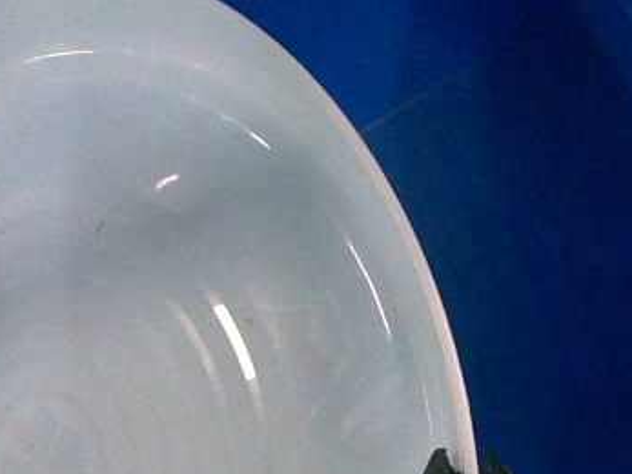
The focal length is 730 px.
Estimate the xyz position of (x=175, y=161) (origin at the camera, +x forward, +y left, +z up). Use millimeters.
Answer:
(138, 25, 13)

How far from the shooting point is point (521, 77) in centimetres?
46.7

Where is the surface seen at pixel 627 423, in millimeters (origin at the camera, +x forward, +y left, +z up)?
(324, -146, -88)

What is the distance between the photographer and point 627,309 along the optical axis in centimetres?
35.4

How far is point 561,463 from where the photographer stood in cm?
33.2

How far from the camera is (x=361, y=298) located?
0.115m

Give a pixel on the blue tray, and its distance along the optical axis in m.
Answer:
(603, 309), 0.363 m

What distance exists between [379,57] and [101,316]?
15.40 inches

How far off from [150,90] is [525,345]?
29.3 centimetres

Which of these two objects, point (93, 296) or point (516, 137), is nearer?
point (93, 296)

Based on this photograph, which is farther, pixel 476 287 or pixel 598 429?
pixel 476 287

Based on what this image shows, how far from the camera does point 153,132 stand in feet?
0.458

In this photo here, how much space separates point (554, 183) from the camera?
0.421 m

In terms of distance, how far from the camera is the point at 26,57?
0.483 ft

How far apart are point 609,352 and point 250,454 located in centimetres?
27.5

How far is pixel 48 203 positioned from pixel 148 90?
32mm

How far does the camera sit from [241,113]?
0.128 meters

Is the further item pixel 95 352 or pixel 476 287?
pixel 476 287
